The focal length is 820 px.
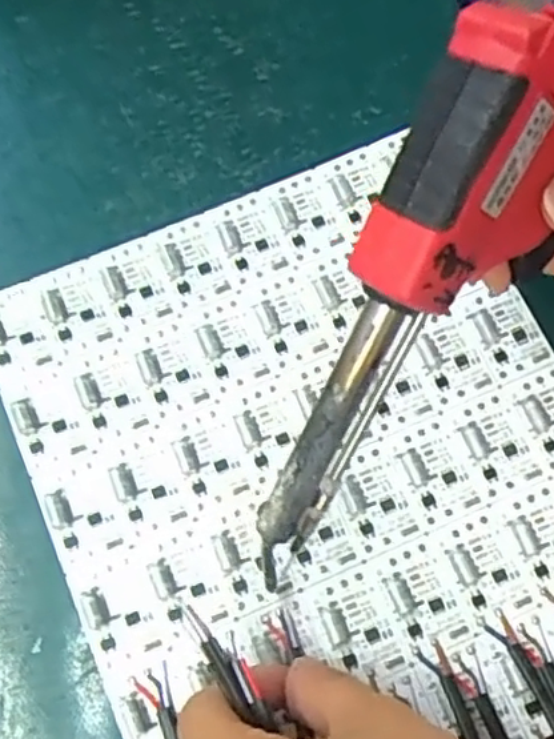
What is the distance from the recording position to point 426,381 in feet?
1.043

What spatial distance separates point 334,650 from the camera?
28.3 centimetres

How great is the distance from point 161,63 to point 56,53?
0.049 m

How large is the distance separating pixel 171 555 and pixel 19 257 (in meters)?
0.144

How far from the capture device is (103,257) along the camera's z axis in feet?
1.128

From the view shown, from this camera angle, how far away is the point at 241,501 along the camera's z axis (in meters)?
0.305

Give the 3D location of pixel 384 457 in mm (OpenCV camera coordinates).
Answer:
(41, 34, 308)

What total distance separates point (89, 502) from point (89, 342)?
0.217 feet

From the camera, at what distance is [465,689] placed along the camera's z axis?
0.275 meters

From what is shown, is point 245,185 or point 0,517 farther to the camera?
point 245,185

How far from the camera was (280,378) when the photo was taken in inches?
12.72

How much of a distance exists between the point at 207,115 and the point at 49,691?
0.247 metres

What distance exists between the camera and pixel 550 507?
0.973ft

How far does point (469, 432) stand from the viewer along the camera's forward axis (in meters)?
0.308

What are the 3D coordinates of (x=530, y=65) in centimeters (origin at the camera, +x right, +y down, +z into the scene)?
(6.6, -7.8, 21.7)

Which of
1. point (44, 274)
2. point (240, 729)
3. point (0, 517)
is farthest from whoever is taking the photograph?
point (44, 274)

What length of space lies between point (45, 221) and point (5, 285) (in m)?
0.034

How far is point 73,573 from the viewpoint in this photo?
297mm

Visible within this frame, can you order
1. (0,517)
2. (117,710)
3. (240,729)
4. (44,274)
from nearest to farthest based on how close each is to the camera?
(240,729) → (117,710) → (0,517) → (44,274)

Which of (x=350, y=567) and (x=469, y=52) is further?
(x=350, y=567)

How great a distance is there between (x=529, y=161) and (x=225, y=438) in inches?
5.82

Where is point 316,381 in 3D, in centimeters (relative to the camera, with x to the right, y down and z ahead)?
(1.6, 0.5, 32.2)

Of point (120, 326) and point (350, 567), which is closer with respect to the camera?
point (350, 567)
